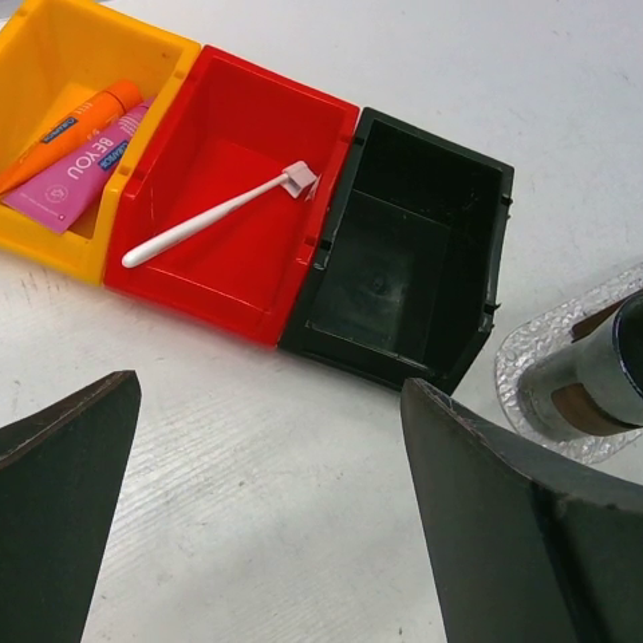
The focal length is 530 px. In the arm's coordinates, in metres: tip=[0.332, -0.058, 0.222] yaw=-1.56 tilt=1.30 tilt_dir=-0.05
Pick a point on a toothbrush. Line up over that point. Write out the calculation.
Toothbrush: pixel (295, 177)
Going straight down, the gripper lands at: (219, 482)
Offset right in the image ≈ 0.045 m
Offset up in the image ≈ 0.233 m
Image right, in the arm's axes = (cos(yaw), sin(yaw)) = (cos(-1.56), sin(-1.56)) = (0.011, -1.000)
Image up, in the arm's axes = (-sin(yaw), cos(yaw)) = (1.000, 0.011)
Move = offset right · image right + offset up · image up = 0.045 · (0.011, -1.000) + 0.233 · (1.000, 0.011) = (0.233, -0.042) m
Target = tip + move = (0.332, -0.058) + (0.233, -0.042) = (0.565, -0.100) m
Distance to move = √(0.233² + (-0.042)²) = 0.237 m
Lined up already (within 0.02 m)? 0.237 ≥ 0.02, so no
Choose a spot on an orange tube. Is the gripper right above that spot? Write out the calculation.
Orange tube: pixel (110, 103)
Going straight down, the gripper lands at: (219, 482)
Offset right in the image ≈ -0.100 m
Offset up in the image ≈ 0.266 m
Image right, in the arm's axes = (cos(yaw), sin(yaw)) = (cos(-1.56), sin(-1.56)) = (0.011, -1.000)
Image up, in the arm's axes = (-sin(yaw), cos(yaw)) = (1.000, 0.011)
Move = offset right · image right + offset up · image up = -0.100 · (0.011, -1.000) + 0.266 · (1.000, 0.011) = (0.265, 0.103) m
Target = tip + move = (0.332, -0.058) + (0.265, 0.103) = (0.597, 0.045) m
Distance to move = √(0.265² + 0.103²) = 0.284 m
Lined up (within 0.02 m)? 0.284 ≥ 0.02, so no
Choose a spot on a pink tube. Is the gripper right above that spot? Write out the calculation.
Pink tube: pixel (56, 194)
Going straight down, the gripper lands at: (219, 482)
Offset right in the image ≈ -0.120 m
Offset up in the image ≈ 0.172 m
Image right, in the arm's axes = (cos(yaw), sin(yaw)) = (cos(-1.56), sin(-1.56)) = (0.011, -1.000)
Image up, in the arm's axes = (-sin(yaw), cos(yaw)) = (1.000, 0.011)
Move = offset right · image right + offset up · image up = -0.120 · (0.011, -1.000) + 0.172 · (1.000, 0.011) = (0.171, 0.122) m
Target = tip + move = (0.332, -0.058) + (0.171, 0.122) = (0.503, 0.064) m
Distance to move = √(0.171² + 0.122²) = 0.210 m
Lined up (within 0.02 m)? 0.210 ≥ 0.02, so no
